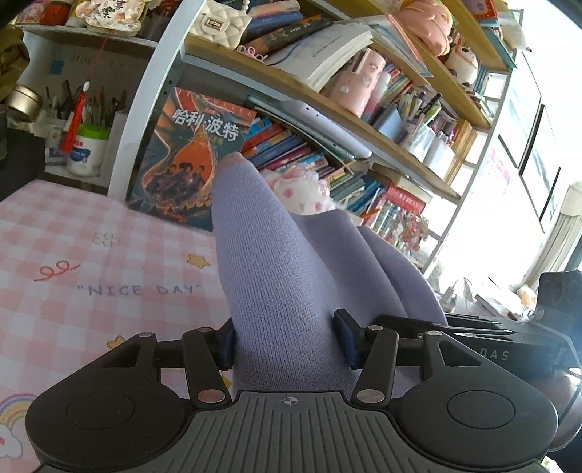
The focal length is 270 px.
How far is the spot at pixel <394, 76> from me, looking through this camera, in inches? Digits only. 22.9
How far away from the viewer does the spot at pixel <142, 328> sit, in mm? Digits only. 225
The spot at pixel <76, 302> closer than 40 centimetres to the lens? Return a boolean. true
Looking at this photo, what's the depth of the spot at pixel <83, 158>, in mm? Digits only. 410
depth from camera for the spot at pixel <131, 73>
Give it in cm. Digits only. 51.7
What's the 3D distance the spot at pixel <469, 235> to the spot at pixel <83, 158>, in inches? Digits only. 71.0
